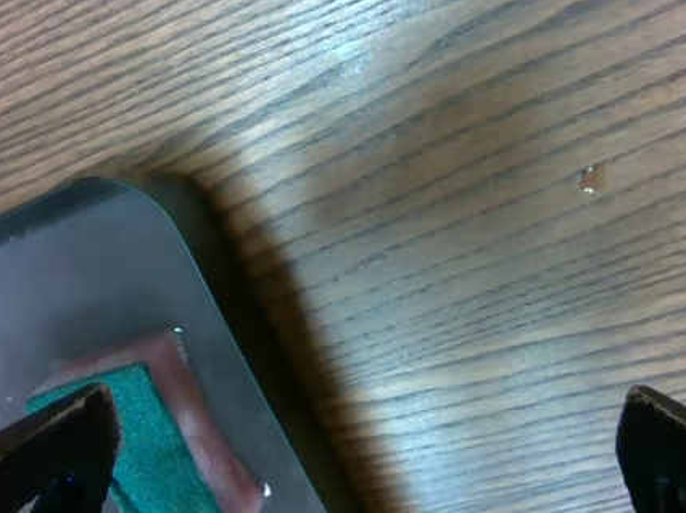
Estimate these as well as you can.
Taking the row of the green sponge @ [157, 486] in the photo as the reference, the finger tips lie above it.
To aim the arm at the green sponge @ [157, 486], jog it 0.083 m left and 0.110 m down.
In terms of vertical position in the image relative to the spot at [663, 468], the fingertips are further up.
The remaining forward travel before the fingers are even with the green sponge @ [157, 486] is 0.071 m.
